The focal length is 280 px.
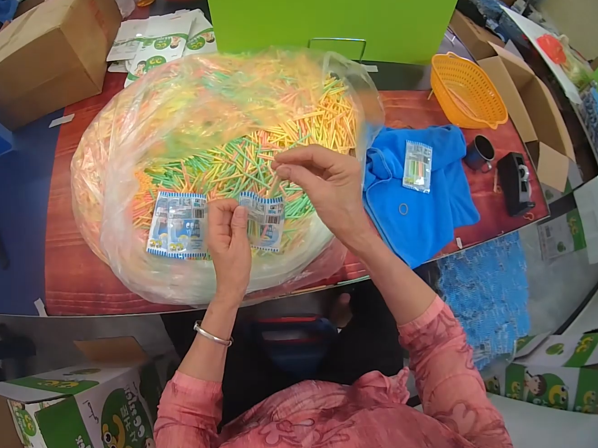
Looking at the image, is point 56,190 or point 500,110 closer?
point 56,190

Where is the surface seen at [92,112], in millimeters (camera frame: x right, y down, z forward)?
(-515, -285, 527)

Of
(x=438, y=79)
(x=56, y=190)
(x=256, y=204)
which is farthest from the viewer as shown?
(x=438, y=79)

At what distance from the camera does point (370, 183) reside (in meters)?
0.533

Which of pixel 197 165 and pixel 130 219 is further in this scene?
pixel 197 165

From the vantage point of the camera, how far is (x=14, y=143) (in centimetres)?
46.9

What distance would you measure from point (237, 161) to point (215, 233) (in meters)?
0.195

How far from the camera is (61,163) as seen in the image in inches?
19.07

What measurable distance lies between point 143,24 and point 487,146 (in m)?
0.956

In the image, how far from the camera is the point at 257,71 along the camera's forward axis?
51.5 cm

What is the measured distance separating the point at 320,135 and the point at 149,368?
0.688 meters

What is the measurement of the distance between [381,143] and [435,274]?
13.44 inches

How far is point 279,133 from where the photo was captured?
519 millimetres

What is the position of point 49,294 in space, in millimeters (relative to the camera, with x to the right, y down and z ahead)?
(-527, 167, 415)

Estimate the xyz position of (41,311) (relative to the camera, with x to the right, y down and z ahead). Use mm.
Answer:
(-543, 207, 395)

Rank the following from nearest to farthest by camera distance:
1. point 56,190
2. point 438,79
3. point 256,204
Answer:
point 256,204
point 56,190
point 438,79

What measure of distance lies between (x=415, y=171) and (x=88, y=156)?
66.2cm

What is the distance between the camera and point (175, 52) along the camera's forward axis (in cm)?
56.4

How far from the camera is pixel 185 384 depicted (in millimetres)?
318

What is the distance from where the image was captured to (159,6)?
642 millimetres

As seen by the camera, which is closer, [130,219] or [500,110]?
[130,219]

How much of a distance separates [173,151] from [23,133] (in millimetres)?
579

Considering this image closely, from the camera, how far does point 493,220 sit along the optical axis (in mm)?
560
